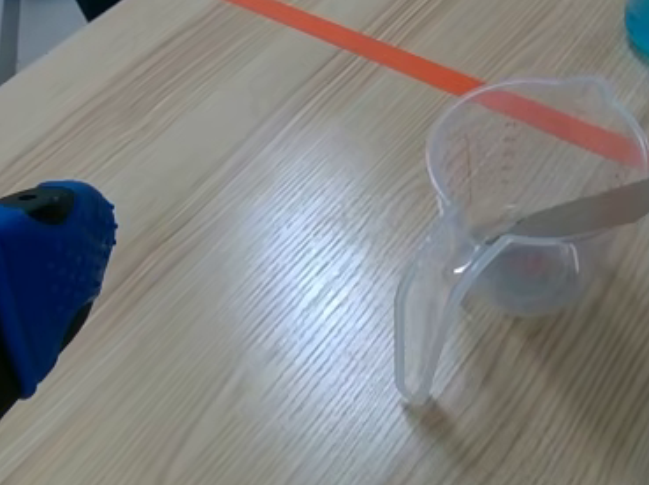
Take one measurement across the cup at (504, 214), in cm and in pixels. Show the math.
Physical size ~ 16.7 cm
Opposite edges: (401, 391), (584, 77)
Size in pixels = sqrt((584 - 401)**2 + (391 - 77)**2) = 363 px
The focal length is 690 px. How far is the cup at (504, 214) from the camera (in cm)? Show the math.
Distance = focal length * physical size / size in pixels = 690 * 16.7 / 363 = 31.7 cm
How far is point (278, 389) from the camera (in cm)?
33.2
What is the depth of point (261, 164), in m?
0.43
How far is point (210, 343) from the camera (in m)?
0.35
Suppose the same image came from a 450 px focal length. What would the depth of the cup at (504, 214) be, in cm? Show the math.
Distance = focal length * physical size / size in pixels = 450 * 16.7 / 363 = 20.7 cm
